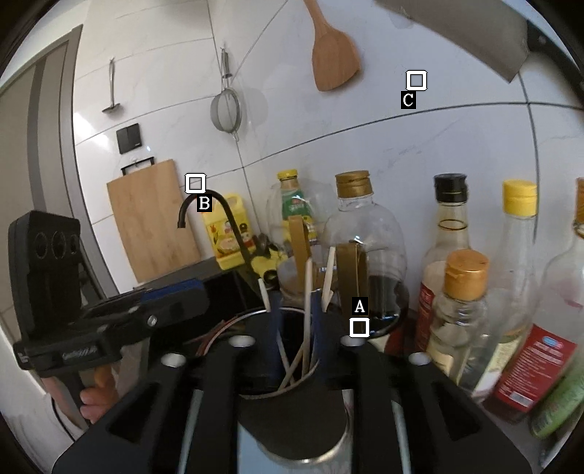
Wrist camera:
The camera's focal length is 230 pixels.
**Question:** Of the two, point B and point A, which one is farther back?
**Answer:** The farther one is point B.

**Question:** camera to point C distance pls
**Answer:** It's about 16.3 centimetres away.

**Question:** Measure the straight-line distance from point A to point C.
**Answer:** roughly 27.2 centimetres

